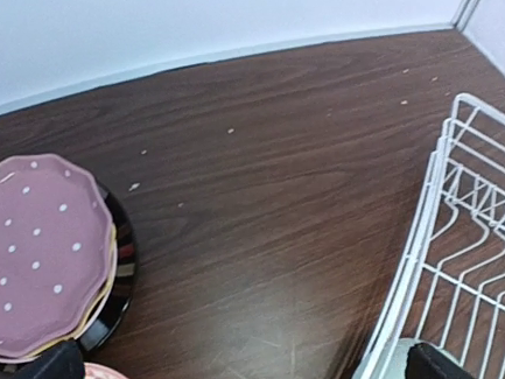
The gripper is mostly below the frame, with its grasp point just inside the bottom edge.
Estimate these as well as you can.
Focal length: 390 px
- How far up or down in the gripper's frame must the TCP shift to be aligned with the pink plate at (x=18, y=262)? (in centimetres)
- 11.5 centimetres down
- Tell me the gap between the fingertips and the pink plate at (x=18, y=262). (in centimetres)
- 29.0 centimetres
